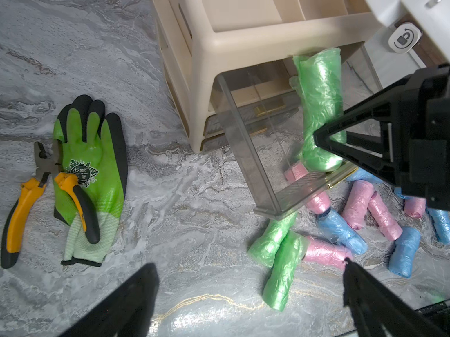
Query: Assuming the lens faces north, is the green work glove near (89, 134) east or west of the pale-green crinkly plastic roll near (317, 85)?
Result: west
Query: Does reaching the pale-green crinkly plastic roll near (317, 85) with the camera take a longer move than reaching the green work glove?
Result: no
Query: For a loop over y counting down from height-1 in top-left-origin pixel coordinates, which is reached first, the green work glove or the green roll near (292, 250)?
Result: the green roll
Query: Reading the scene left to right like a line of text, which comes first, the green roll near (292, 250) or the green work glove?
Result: the green work glove
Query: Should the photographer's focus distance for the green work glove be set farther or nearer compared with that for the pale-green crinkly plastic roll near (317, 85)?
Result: farther
